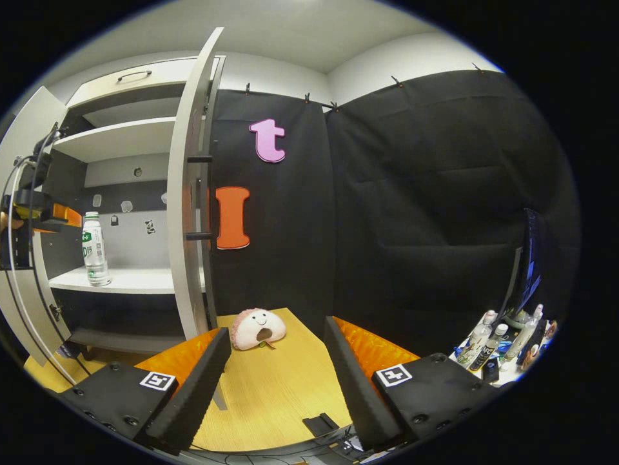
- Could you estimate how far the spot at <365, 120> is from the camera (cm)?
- Approximately 106.6 centimeters.
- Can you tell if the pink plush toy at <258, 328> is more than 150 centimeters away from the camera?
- No.
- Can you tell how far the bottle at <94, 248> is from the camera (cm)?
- Approximately 29.5 centimeters.
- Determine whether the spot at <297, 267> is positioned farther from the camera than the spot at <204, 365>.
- Yes.
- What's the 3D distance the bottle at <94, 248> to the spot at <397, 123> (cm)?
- Approximately 139.0 centimeters.
